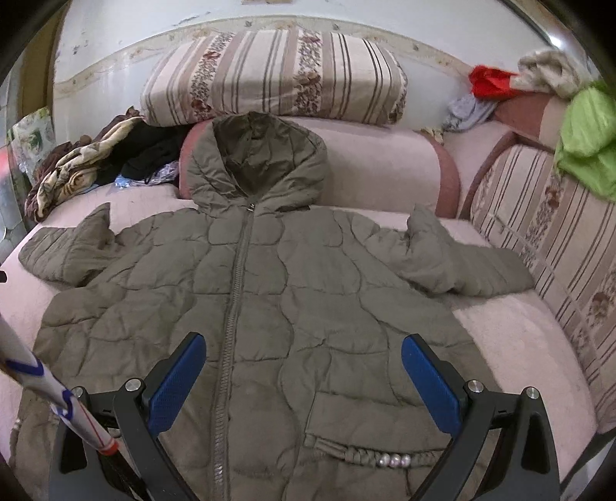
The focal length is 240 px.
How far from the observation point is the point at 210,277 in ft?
0.906

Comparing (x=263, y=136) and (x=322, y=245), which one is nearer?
(x=322, y=245)

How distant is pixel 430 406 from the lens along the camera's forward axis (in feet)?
0.230

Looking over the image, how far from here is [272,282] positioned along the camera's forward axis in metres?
0.282

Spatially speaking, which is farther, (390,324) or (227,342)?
(390,324)

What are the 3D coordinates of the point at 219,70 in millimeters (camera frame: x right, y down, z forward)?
(-223, -511, 433)

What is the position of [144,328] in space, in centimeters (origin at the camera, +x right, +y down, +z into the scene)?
(-15.6, 6.2, 18.8)

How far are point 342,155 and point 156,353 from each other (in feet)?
1.782

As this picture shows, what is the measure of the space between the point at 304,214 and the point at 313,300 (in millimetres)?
208

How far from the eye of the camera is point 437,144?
0.601 m

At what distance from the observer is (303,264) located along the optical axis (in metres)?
0.315

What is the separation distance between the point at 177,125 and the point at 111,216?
348 mm

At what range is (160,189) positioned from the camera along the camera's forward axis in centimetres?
53.9

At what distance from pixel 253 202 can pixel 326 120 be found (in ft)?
1.077

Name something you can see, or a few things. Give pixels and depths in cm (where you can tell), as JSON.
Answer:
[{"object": "olive quilted hooded jacket", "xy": [269, 293], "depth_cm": 26.6}, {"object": "green cloth", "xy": [589, 143]}, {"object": "pink bedspread", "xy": [512, 339]}]

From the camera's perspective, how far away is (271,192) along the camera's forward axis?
43.7 centimetres

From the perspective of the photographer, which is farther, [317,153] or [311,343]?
[317,153]

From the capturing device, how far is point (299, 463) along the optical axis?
0.118m
